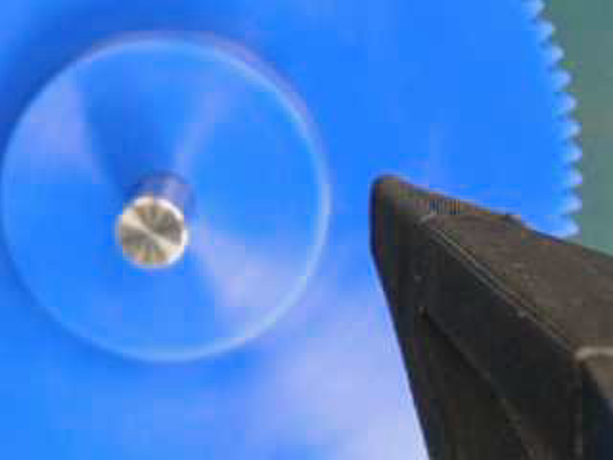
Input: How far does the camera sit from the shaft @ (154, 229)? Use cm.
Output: 20.0cm.
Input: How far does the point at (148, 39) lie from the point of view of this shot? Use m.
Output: 0.212m.
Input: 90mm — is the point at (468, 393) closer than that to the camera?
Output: No.
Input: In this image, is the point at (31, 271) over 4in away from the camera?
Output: Yes.
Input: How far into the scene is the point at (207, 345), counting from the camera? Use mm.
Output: 224mm.
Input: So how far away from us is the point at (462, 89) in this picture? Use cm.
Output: 22.2cm.
